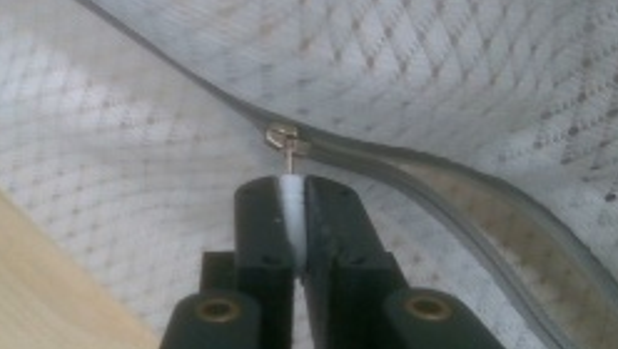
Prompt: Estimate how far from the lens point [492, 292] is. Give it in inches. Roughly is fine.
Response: 6 inches

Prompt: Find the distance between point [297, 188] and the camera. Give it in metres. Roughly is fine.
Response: 0.10 metres

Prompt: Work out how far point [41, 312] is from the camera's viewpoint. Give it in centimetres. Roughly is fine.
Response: 18 centimetres

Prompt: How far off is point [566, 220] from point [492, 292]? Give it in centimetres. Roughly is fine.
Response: 3 centimetres

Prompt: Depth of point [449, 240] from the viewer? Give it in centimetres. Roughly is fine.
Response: 15 centimetres

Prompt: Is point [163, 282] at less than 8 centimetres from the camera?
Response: no

